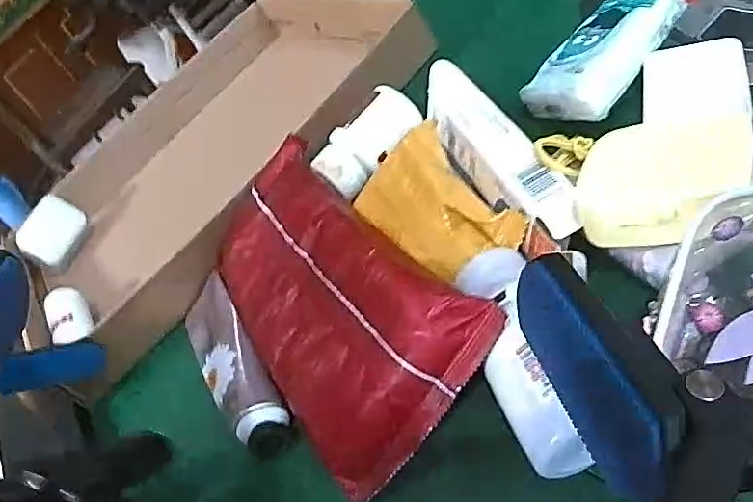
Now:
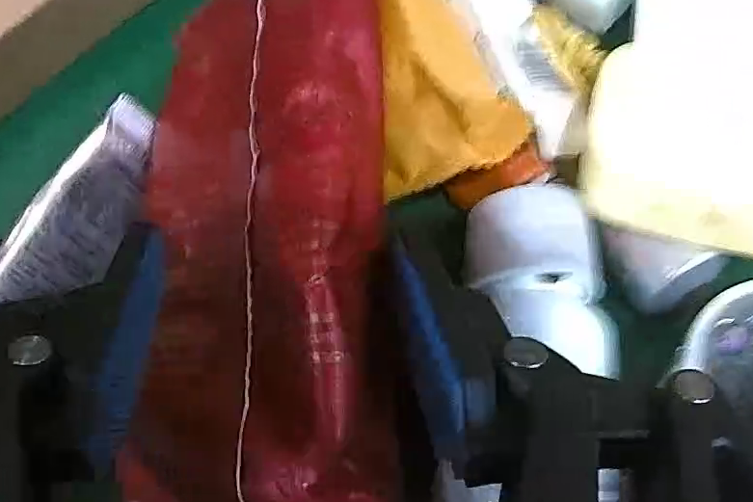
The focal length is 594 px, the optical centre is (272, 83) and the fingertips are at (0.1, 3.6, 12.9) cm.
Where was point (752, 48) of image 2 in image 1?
[722, 99]
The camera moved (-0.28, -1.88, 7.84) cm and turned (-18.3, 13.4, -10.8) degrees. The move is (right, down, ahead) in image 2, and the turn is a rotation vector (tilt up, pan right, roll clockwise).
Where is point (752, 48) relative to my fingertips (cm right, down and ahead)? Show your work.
Same point in image 1: (722, 99)
Lens distortion: large, but it has little effect on this depth
With the camera's turn undone = (722, 99) rotated by (18.3, -13.4, 10.8) degrees = (547, -20)
Disparity in x = 547 - 752 = -205 px
Pixels from centre = 547 - 272 = 275 px
Depth = (focal length * move right - pixels from centre * move ahead) / disparity = (594 * (-0.28) - 275 * 7.84) / (-205) = (-166.32 - 2156) / (-205) = -2322.32 / (-205) = 11.3 cm
Right of the camera ~ 12.1 cm
Down from the camera ~ -0.9 cm
Offset = (right, down, depth) - fingertips = (12.1, -0.9, 11.3) - (0.1, 3.6, 12.9) = (12.0, -4.5, -1.6) cm
Between the fingers? no
